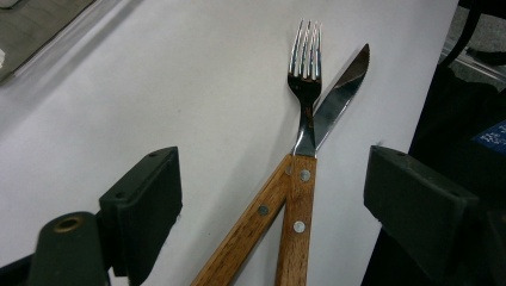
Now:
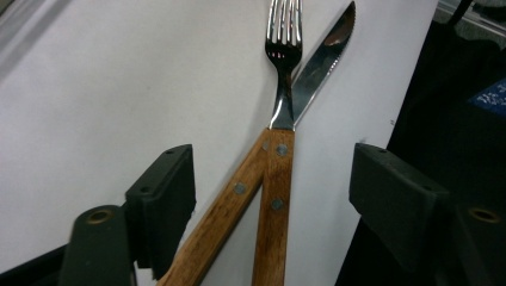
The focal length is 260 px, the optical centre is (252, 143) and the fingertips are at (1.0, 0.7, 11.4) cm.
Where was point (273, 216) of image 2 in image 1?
[295, 238]
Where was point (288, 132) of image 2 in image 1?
[310, 159]
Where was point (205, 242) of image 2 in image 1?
[229, 261]
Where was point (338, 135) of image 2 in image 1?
[354, 164]
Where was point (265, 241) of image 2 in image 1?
[287, 262]
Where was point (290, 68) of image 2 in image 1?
[311, 100]
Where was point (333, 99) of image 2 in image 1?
[349, 130]
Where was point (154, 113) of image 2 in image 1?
[183, 135]
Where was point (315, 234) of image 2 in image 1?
[333, 258]
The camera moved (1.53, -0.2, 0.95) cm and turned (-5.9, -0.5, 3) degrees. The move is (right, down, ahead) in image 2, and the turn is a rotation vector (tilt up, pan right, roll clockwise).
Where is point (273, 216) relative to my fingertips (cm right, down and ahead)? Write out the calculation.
In image 1: (295, 238)
Lens distortion: small
With the camera's turn undone = (295, 238) rotated by (5.9, 0.5, -3) degrees = (300, 206)
Shift in x = 300 - 273 = 27 px
Pixels from centre = 300 - 252 = 48 px
Depth = (focal length * move right - pixels from centre * move ahead) / shift = (260 * 1.53 - 48 * 0.95) / 27 = (397.8 - 45.6) / 27 = 352.2 / 27 = 13.0 cm
Right of the camera = (x - centre x) * depth / focal length = (273 - 252) * 13.0 / 260 = 1.1 cm
Down from the camera = (y - centre y) * depth / focal length = (216 - 143) * 13.0 / 260 = 3.6 cm
From the fingertips = (right, down, depth) - fingertips = (1.1, 3.6, 13.0) - (1.0, 0.7, 11.4) = (0.1, 2.9, 1.6) cm
Would closing now pinch that exact spot? no
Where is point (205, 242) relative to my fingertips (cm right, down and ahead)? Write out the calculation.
In image 1: (229, 261)
Lens distortion: small
With the camera's turn undone = (229, 261) rotated by (5.9, 0.5, -3) degrees = (237, 231)
Shift in x = 237 - 205 = 32 px
Pixels from centre = 237 - 252 = -15 px
Depth = (focal length * move right - pixels from centre * move ahead) / shift = (260 * 1.53 - (-15) * 0.95) / 32 = (397.8 - (-14.25)) / 32 = 412.05 / 32 = 12.9 cm
Right of the camera = (x - centre x) * depth / focal length = (205 - 252) * 12.9 / 260 = -2.3 cm
Down from the camera = (y - centre y) * depth / focal length = (242 - 143) * 12.9 / 260 = 4.9 cm
From the fingertips = (right, down, depth) - fingertips = (-2.3, 4.9, 12.9) - (1.0, 0.7, 11.4) = (-3.3, 4.2, 1.5) cm
Would closing now pinch that exact spot? no
